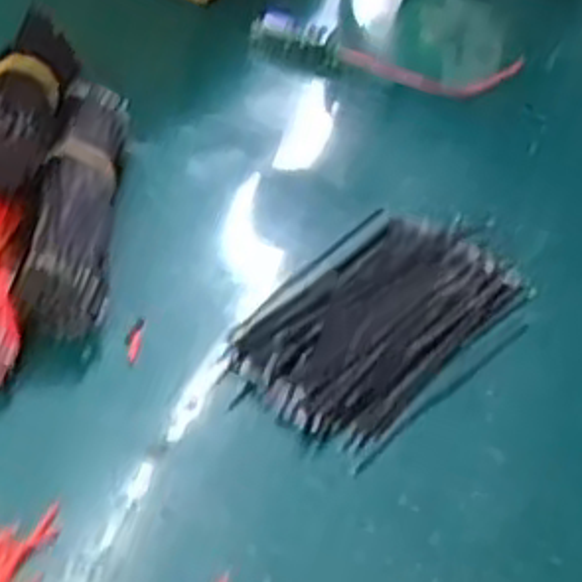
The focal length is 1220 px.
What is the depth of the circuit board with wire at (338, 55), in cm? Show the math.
Endpoints: (249, 32), (507, 81)
Actual size ≈ 11.5 cm
Apparent size = √((507 − 249)² + (81 − 32)²) = 263 px
Distance from the camera = focal length × actual size / apparent size = 1220 × 11.5 / 263 = 53.3 cm
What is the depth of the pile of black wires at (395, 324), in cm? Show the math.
Endpoints: (276, 420), (481, 242)
Actual size ≈ 9.3 cm
Apparent size = √((481 − 276)² + (420 − 242)²) = 271 px
Distance from the camera = focal length × actual size / apparent size = 1220 × 9.3 / 271 = 41.9 cm
